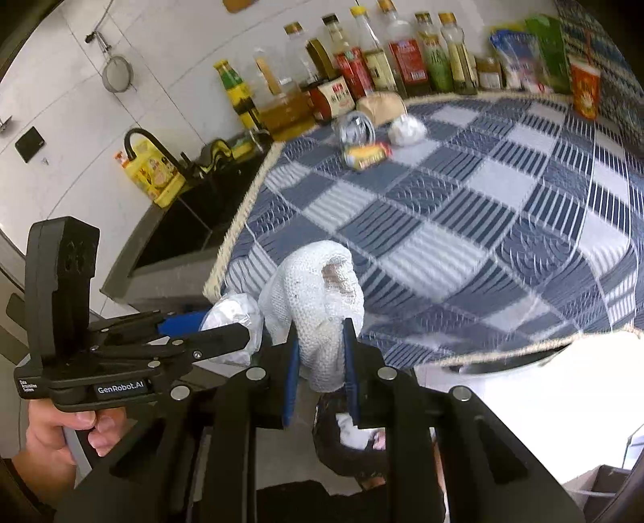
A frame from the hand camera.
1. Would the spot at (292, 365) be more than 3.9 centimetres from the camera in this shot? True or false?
true
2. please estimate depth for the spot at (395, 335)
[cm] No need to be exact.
35 centimetres
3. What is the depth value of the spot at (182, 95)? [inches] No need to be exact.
21 inches
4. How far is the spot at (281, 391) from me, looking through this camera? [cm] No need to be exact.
7 centimetres
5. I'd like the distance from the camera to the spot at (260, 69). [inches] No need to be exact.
15 inches
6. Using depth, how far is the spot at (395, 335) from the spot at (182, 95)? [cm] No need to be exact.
84 centimetres
